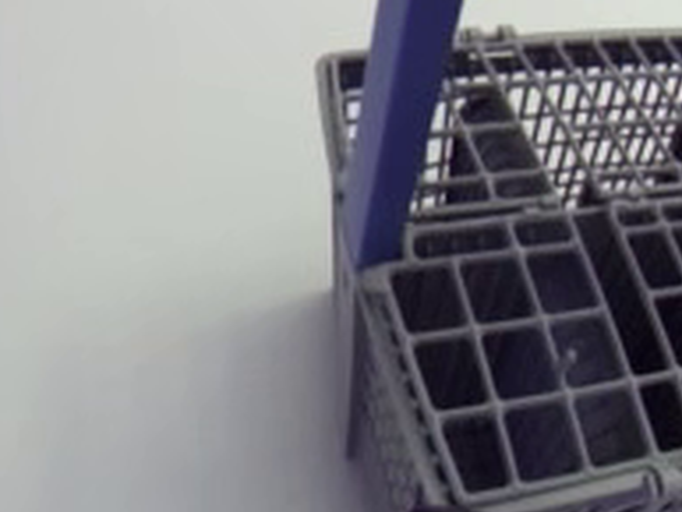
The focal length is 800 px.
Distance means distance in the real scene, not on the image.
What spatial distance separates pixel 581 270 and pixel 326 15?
302 mm

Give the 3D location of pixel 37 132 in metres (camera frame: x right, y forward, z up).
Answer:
(-0.157, 0.396, 0.067)

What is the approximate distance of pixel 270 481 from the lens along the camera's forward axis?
28.5cm

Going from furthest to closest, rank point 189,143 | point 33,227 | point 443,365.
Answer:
point 189,143 > point 33,227 > point 443,365

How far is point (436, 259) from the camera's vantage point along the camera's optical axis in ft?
0.640

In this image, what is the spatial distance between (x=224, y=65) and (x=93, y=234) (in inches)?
5.12

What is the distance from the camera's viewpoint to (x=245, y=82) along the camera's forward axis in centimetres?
41.7

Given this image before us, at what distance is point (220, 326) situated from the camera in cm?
32.5

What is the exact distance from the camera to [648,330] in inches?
7.54

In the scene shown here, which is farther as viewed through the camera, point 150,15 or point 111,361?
point 150,15

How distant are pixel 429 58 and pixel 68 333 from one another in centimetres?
22.6

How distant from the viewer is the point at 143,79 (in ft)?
1.377

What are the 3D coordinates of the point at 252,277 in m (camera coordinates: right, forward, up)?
(-0.038, 0.340, -0.009)

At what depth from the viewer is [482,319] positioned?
19.6cm

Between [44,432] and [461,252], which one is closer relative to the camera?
[461,252]

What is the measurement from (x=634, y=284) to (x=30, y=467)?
225 millimetres

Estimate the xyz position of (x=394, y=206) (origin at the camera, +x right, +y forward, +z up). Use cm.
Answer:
(1.2, 18.1, 1.1)

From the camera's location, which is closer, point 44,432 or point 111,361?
point 44,432

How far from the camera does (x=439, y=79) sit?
155mm

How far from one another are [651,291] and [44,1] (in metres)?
0.420

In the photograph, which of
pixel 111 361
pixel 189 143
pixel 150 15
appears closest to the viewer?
pixel 111 361

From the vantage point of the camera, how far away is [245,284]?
338 mm

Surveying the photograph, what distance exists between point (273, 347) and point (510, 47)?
15.0 centimetres
